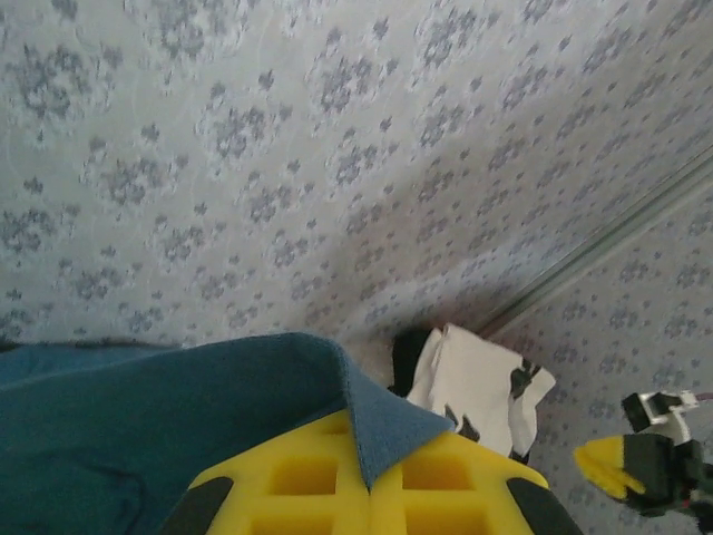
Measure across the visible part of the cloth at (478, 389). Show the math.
Actual size ≈ 27.3 cm
Edge pixels: (394, 351), (536, 416)
Size in pixels = sqrt((536 - 394)^2 + (416 - 351)^2) = 156 px
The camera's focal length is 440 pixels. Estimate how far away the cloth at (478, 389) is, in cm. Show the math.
Depth = focal length * actual size / size in pixels = 440 * 27.3 / 156 = 77.0 cm
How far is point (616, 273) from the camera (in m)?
0.80
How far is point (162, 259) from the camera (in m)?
0.41
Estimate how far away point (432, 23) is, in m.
0.31
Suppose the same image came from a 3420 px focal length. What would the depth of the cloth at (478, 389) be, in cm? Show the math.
Depth = focal length * actual size / size in pixels = 3420 * 27.3 / 156 = 598.5 cm
